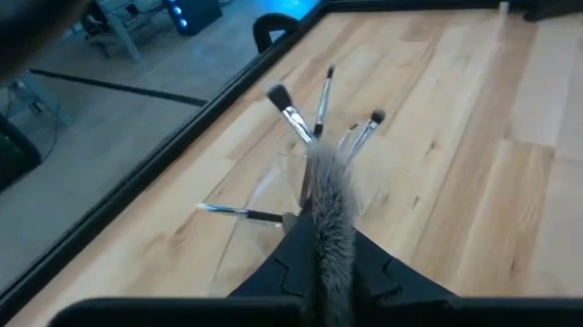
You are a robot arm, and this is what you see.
Of the spot at pixel 475,196 and the spot at pixel 3,256, which has the smaller depth?

spot at pixel 475,196

Which one is more distant from the lens: the spot at pixel 199,281 or the spot at pixel 93,41?

spot at pixel 93,41

How far is the spot at pixel 487,200 from me, looking through this camera (cm)? Digits only.

29.3

